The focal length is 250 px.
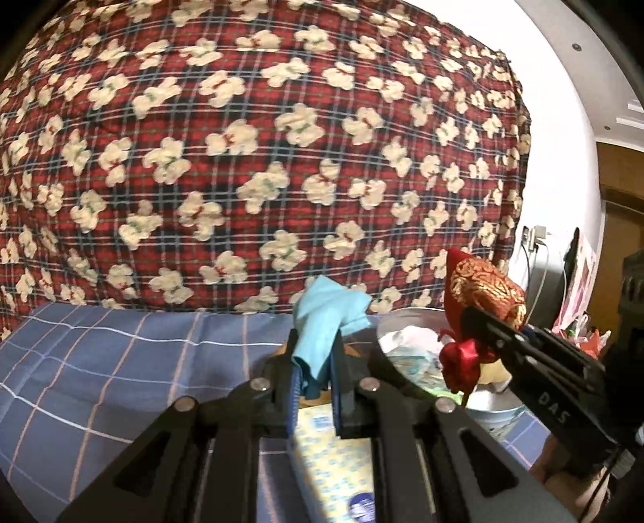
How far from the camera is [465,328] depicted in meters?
0.147

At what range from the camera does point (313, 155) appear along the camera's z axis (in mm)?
357

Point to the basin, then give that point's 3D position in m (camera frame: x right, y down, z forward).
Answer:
(397,318), at (0.138, 0.072, 0.393)

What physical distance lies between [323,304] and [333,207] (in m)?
0.316

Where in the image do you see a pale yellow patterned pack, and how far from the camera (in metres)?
(322, 455), 0.139 metres

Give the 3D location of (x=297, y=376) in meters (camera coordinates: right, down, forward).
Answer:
(-0.007, 0.037, 0.085)

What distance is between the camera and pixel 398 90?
0.349 meters

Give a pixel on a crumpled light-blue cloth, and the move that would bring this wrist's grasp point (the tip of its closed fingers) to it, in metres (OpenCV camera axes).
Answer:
(327, 318), offset (0.005, -0.016, -0.024)

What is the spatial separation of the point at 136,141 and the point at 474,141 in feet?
2.394

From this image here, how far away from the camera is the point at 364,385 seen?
3.06 inches

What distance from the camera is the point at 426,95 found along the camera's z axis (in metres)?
0.363

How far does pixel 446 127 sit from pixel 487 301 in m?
0.498

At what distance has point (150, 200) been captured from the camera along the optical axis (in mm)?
298

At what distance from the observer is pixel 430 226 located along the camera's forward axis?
1.657 feet

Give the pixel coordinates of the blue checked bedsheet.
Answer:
[101,362]

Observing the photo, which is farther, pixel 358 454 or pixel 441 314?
pixel 441 314

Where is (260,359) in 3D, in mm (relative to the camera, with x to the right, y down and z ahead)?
(-74, 115, 318)

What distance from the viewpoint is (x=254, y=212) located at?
1.190 feet

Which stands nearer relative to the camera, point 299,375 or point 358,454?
point 299,375

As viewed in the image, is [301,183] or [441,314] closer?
[301,183]

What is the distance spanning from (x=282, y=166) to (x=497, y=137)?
614mm
